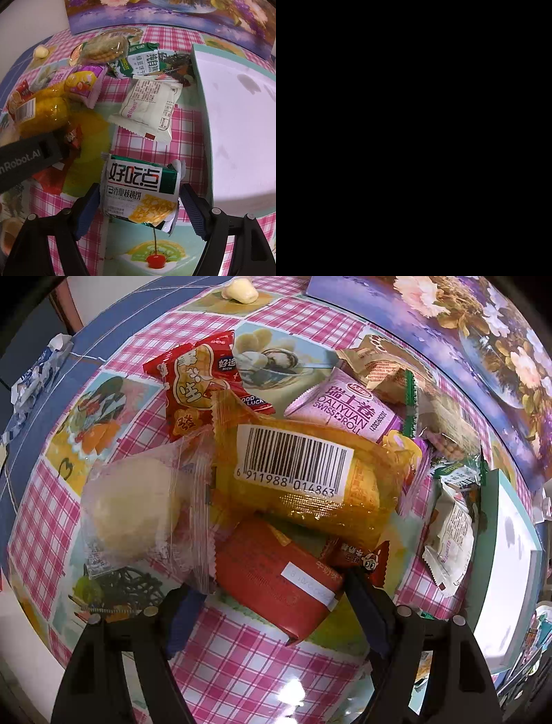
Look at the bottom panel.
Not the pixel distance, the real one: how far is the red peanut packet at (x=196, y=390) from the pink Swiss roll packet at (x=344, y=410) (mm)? approximately 89 millimetres
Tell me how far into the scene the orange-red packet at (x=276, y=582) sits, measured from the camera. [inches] approximately 4 inches
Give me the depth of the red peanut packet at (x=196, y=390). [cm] approximately 10 centimetres
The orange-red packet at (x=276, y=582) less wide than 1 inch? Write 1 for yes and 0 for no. 0
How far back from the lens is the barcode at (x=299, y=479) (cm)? approximately 8 centimetres
